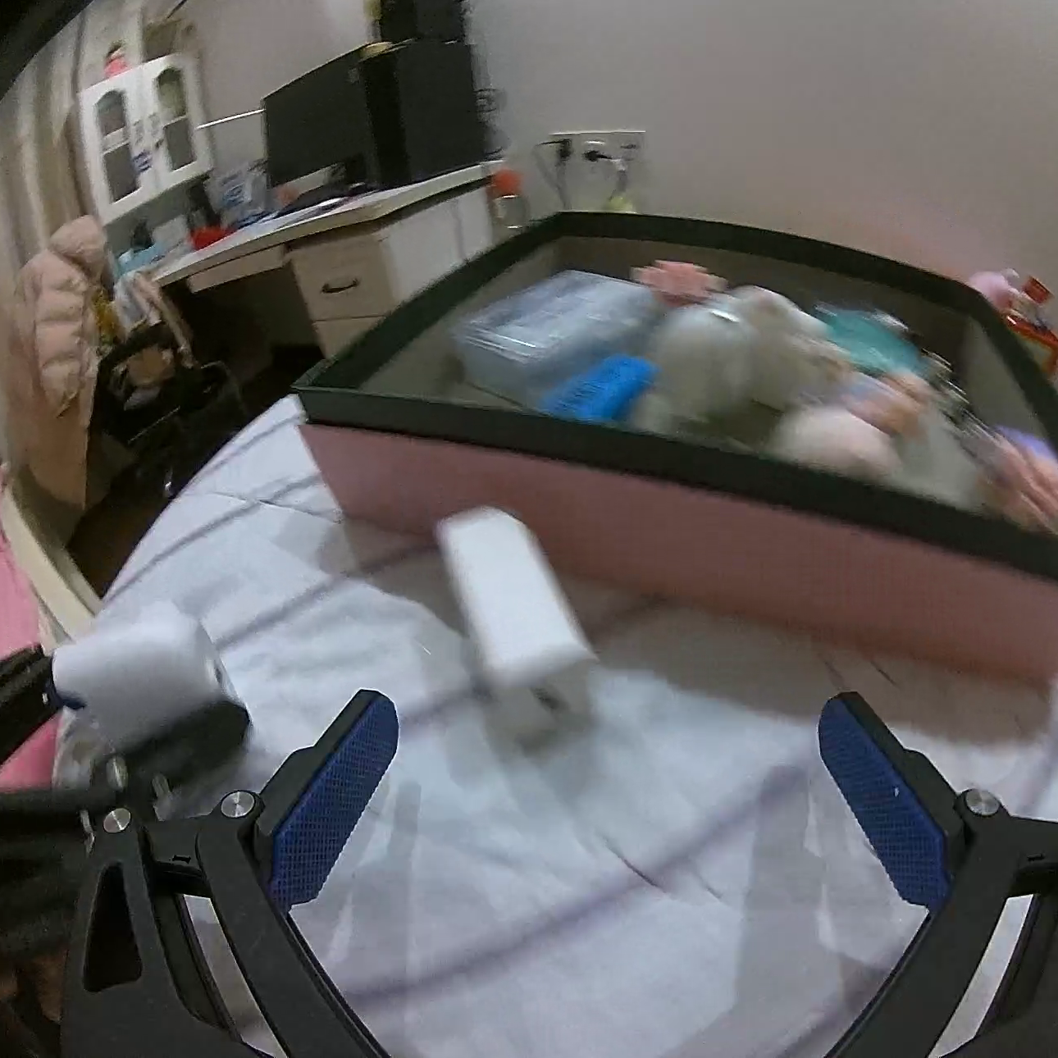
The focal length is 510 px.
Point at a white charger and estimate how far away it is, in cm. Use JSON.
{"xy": [517, 625], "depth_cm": 11.1}
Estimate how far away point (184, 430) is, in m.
1.299
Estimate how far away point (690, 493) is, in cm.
11.9
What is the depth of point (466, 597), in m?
0.117
